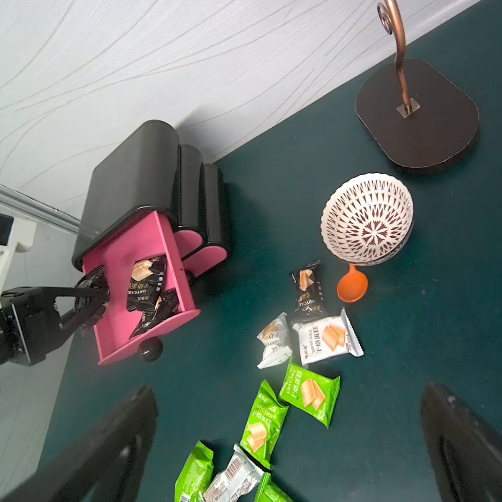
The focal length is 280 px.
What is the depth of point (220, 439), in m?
0.38
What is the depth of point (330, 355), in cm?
35.0
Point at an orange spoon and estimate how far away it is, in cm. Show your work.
Pixel: (353, 285)
Opposite edges: (343, 300), (361, 272)
Span in the image = √((361 - 343)² + (300 - 272)²) = 33 px
Real span ≈ 4.2 cm
Depth = focal length × real span / span in the image = 280 × 4.2 / 33 = 35.6 cm
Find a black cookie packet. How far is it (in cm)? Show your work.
Pixel: (147, 279)
Opposite edges: (130, 279), (162, 286)
Span in the image = √((162 - 130)² + (286 - 279)²) = 33 px
Real span ≈ 4.9 cm
Depth = focal length × real span / span in the image = 280 × 4.9 / 33 = 41.6 cm
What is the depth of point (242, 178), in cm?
58.8
